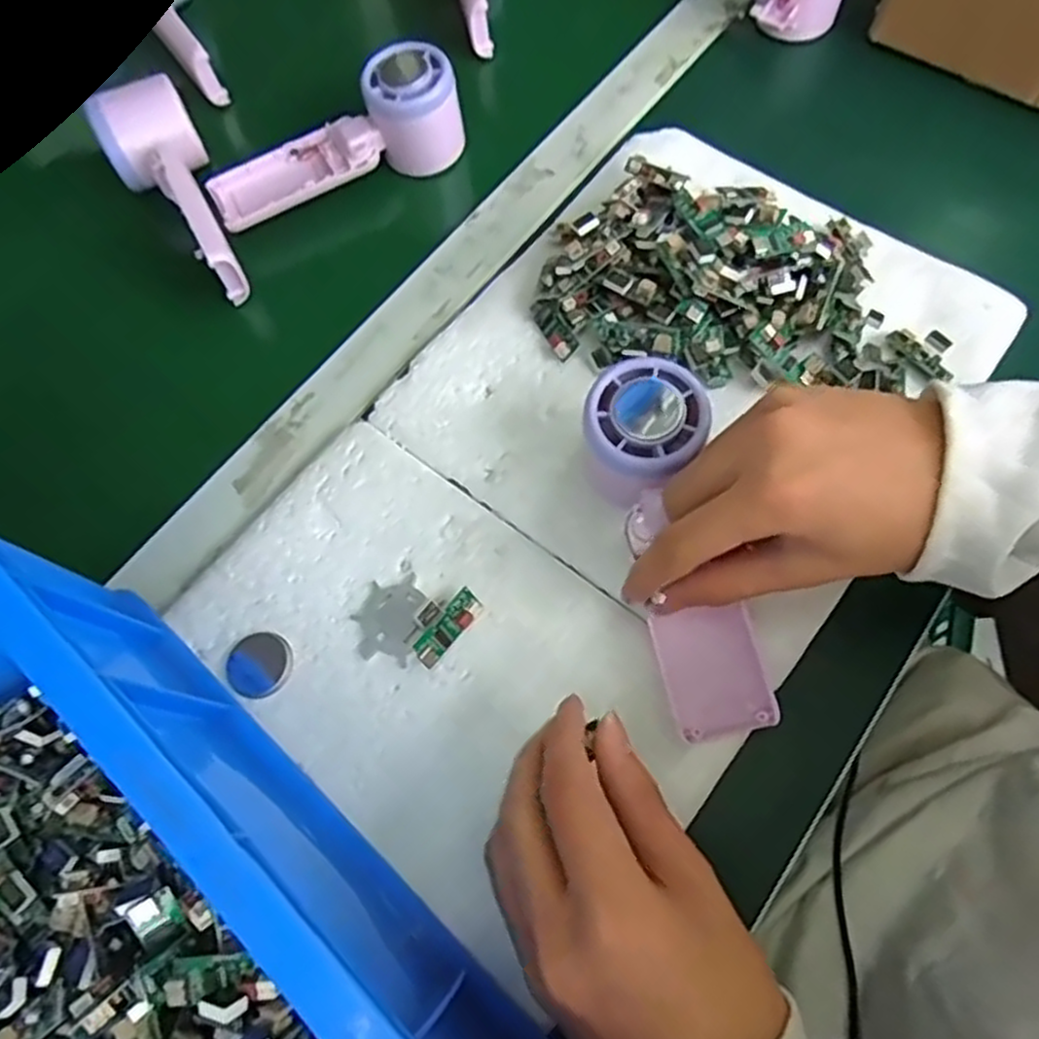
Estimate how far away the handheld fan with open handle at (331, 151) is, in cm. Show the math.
Edge pixels: (206, 180), (460, 106)
Real size ~ 16.4 cm
Size in the image = sqrt((460 - 206)**2 + (180 - 106)**2) = 265 px
Focal length ~ 740 px
Distance = focal length * real size / size in the image = 740 * 16.4 / 265 = 45.8 cm
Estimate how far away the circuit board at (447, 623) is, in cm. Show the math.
Edge pixels: (470, 590), (414, 653)
Real size ~ 3.9 cm
Size in the image = sqrt((470 - 414)**2 + (653 - 590)**2) = 84 px
Distance = focal length * real size / size in the image = 740 * 3.9 / 84 = 34.4 cm
